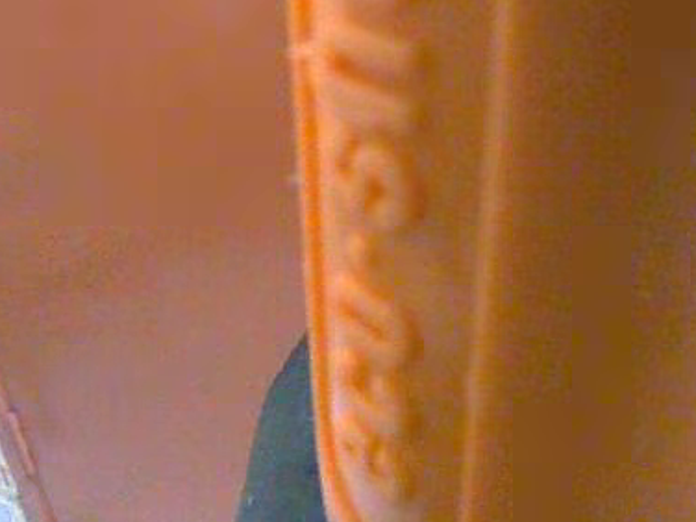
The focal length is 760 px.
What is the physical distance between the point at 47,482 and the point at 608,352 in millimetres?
1094

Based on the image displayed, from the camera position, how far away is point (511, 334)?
5.3 centimetres

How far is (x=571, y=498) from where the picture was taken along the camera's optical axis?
58mm

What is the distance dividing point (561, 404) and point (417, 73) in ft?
0.085

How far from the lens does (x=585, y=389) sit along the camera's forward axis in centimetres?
5.4

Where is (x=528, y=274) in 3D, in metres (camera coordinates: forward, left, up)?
(0.051, -0.012, -0.001)

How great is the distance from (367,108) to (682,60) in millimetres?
21

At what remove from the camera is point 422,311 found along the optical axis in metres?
0.056

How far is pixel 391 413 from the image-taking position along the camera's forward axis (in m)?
0.062

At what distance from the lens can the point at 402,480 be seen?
6.4 cm

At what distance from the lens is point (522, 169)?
48mm

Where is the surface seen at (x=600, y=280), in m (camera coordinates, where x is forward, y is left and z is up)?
(0.050, -0.017, -0.001)

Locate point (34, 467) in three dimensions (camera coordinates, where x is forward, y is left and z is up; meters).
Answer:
(1.020, 0.402, -0.264)

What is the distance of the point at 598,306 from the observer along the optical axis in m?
0.051

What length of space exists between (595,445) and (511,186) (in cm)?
2.1

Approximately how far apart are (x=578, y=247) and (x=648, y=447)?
0.017 m

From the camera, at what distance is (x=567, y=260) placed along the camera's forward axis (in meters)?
0.050
